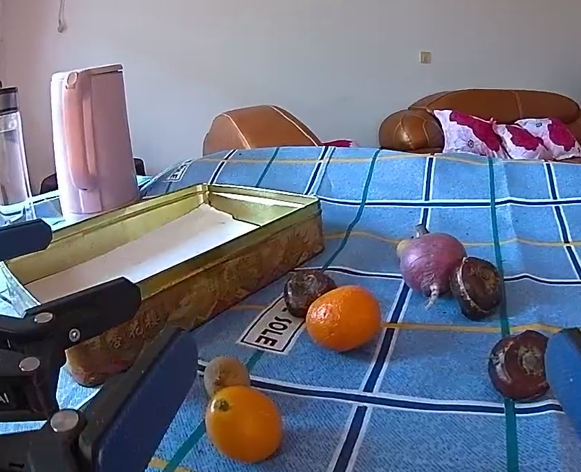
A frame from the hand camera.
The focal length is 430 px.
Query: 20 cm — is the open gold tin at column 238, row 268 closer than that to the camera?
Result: No
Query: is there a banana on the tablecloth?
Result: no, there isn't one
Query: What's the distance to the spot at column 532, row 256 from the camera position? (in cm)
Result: 34.4 cm
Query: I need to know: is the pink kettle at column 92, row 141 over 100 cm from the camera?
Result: No
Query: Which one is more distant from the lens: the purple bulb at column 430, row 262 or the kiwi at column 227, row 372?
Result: The purple bulb
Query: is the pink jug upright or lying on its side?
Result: the pink jug is standing upright.
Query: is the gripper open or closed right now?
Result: the gripper is open, with its jaws spread apart.
